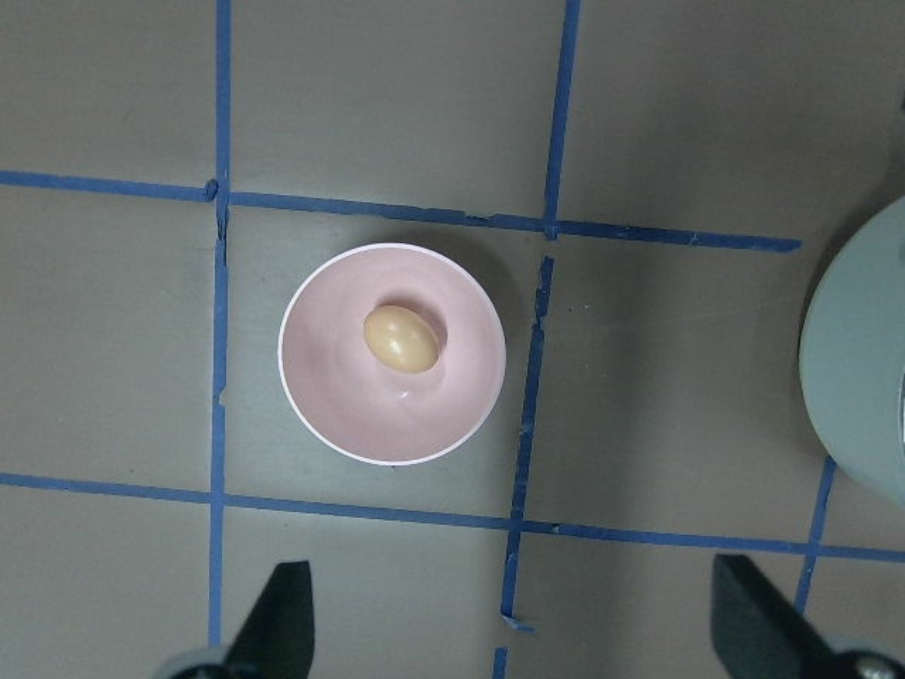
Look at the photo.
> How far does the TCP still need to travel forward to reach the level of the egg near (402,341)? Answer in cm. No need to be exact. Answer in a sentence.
Depth-wise, along the approach, the egg near (402,341) lies in front of the fingers by 30 centimetres.
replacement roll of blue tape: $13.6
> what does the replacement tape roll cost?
$13.6
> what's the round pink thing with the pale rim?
a bowl
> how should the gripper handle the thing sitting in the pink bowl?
Close slowly with light force, since it looks like an egg and could crack or slip.
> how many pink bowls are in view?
There is one pink bowl.
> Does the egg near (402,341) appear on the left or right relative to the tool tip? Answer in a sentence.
Horizontally, the egg near (402,341) is offset from the gripper to the left.
